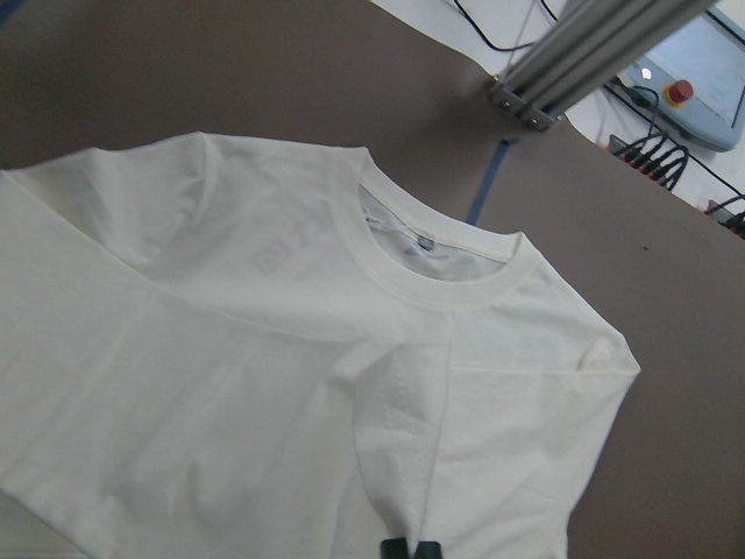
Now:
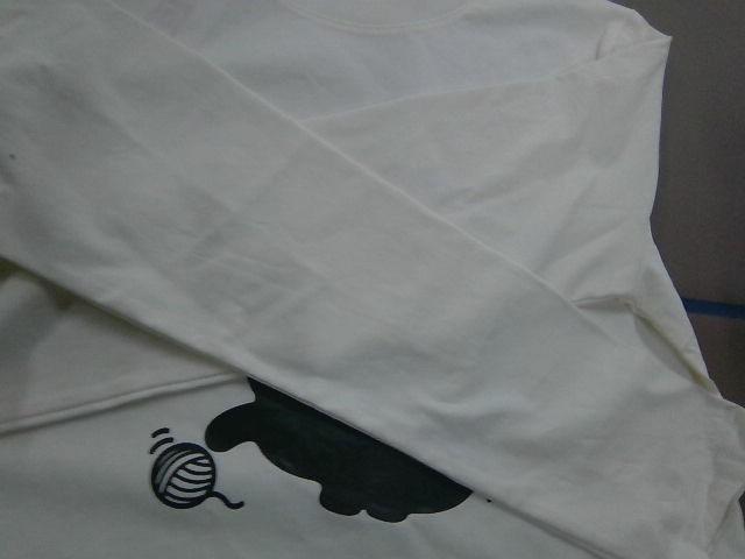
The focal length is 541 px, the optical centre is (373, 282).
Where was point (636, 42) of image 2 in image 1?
[612, 362]
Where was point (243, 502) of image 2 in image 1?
out of view
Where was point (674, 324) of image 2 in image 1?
out of view
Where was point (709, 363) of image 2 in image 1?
out of view
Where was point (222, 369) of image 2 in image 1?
out of view
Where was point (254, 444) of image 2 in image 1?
out of view
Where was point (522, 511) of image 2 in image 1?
out of view
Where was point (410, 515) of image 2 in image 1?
out of view
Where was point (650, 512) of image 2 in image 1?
out of view
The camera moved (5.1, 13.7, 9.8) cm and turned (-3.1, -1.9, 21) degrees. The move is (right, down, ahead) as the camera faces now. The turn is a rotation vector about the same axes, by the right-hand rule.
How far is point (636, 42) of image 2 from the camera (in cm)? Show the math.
Match in image 1: (612, 362)
Lens distortion: small
Corrected for the turn = (612, 362) rotated by (3.1, 1.9, -21) degrees = (641, 239)
Parallax in y = 239 - 42 = 197 px
Pixels from centre = 239 - 282 = -43 px
Depth = (focal length · move down - pixels from centre · move ahead) / parallax = (541 · 13.7 - (-43) · 9.8) / 197 = (7411.7 - (-421.4)) / 197 = 7833.1 / 197 = 39.8 cm
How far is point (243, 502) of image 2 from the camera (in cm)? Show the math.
Match in image 1: out of view, so can't triangulate
Depth by eye ≈ 26.8 cm
